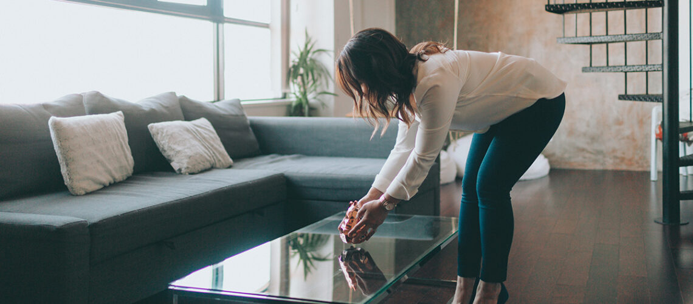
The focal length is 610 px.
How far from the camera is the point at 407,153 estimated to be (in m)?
1.85

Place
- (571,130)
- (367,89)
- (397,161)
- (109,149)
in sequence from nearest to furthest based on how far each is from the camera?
(367,89), (397,161), (109,149), (571,130)

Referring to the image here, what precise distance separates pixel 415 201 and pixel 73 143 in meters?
1.64

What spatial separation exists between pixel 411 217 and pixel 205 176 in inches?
40.9

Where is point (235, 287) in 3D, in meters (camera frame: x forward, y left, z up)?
(1.51, 0.27, -0.33)

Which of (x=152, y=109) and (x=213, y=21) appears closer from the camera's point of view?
(x=152, y=109)

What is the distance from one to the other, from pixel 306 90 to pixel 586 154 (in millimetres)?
2813

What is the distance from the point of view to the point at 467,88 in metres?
1.63

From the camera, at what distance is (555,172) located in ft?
19.0

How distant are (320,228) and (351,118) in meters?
1.88

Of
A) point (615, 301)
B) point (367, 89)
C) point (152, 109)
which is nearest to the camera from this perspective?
point (367, 89)

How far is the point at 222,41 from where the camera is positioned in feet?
15.3

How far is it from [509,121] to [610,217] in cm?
239

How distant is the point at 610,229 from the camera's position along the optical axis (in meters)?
3.43

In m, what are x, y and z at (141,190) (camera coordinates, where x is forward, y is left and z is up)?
(2.48, 0.83, -0.15)

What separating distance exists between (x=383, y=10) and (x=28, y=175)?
460cm

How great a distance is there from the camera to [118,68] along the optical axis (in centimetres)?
372

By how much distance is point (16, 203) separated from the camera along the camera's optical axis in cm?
219

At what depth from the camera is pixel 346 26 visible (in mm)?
5645

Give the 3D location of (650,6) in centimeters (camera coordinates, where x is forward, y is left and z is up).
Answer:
(438, -218, 104)

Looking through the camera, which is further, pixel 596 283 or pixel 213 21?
pixel 213 21

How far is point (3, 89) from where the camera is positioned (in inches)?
118

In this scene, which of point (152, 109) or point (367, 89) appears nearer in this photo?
point (367, 89)
